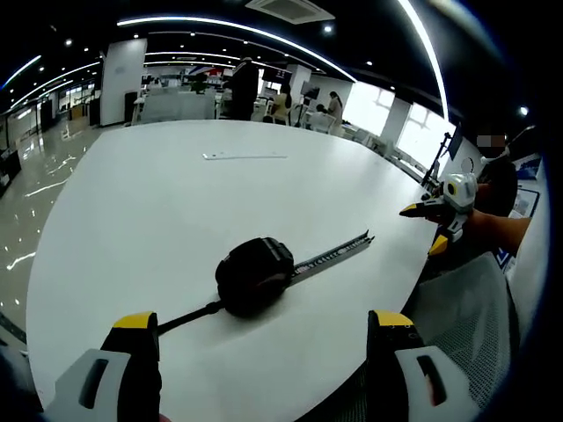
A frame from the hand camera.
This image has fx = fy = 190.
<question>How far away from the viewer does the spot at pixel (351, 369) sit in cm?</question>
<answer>16.3 centimetres</answer>
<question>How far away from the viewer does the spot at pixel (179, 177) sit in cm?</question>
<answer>39.3 centimetres</answer>
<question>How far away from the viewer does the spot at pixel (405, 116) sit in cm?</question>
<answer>367.3 centimetres</answer>
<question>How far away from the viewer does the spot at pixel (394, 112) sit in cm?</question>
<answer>396.8 centimetres</answer>
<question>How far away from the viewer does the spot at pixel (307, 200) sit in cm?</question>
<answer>42.9 centimetres</answer>
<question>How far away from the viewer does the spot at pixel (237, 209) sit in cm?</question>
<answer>34.9 centimetres</answer>
